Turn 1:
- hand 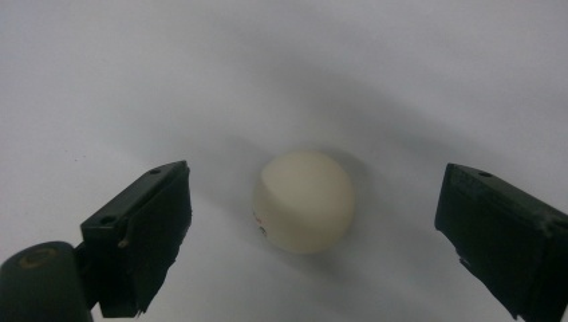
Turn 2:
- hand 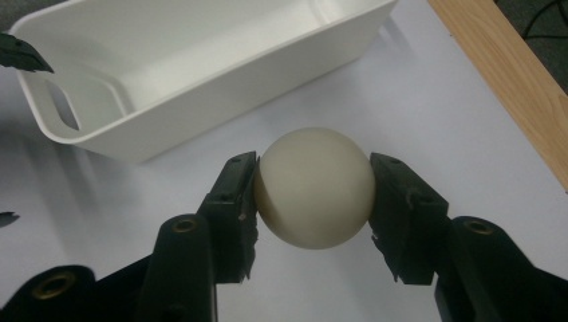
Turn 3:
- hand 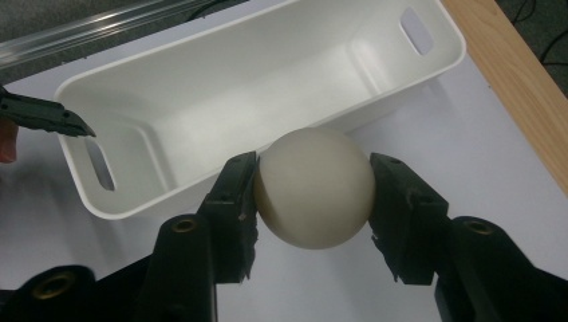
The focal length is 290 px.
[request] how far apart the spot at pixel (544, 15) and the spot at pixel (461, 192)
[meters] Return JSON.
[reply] {"value_m": 1.39}
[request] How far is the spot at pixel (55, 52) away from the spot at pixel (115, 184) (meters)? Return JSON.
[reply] {"value_m": 1.15}
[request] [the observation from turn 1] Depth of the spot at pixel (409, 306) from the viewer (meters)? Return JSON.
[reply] {"value_m": 0.13}
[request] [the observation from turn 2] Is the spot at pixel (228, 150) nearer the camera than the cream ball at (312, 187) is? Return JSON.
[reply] {"value": false}
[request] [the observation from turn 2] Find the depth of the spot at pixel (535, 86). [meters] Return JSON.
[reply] {"value_m": 0.33}
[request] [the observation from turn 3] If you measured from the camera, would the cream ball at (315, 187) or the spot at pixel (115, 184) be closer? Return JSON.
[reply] {"value": "cream ball at (315, 187)"}
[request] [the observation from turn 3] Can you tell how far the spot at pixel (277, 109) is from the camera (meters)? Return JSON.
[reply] {"value_m": 0.29}
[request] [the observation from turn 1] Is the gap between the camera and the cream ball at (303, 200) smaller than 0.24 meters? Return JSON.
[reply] {"value": true}
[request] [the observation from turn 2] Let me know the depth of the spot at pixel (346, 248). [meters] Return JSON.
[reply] {"value_m": 0.27}
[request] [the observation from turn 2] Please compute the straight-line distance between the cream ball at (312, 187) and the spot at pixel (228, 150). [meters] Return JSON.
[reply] {"value_m": 0.20}
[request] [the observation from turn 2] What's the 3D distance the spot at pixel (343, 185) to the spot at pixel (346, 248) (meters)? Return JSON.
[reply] {"value_m": 0.20}
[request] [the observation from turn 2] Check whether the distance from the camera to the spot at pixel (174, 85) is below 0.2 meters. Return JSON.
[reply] {"value": false}
